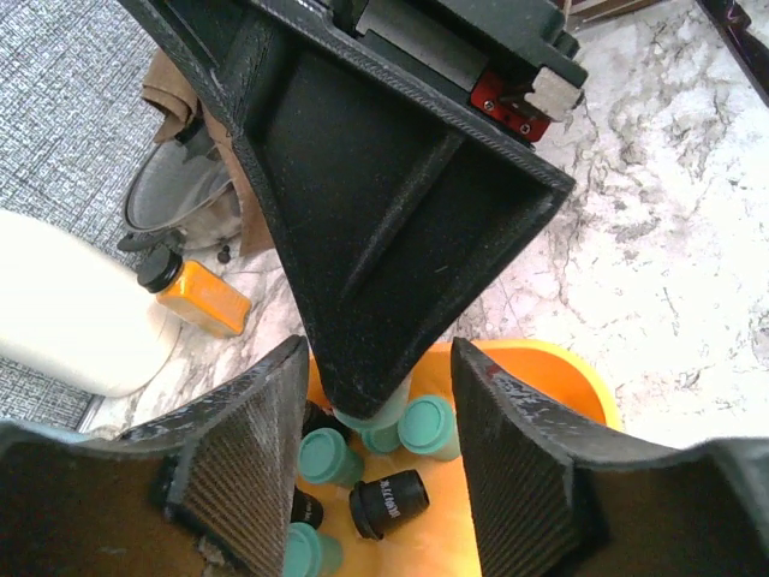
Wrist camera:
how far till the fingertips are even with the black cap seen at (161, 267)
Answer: 200 mm
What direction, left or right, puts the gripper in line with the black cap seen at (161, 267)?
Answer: left
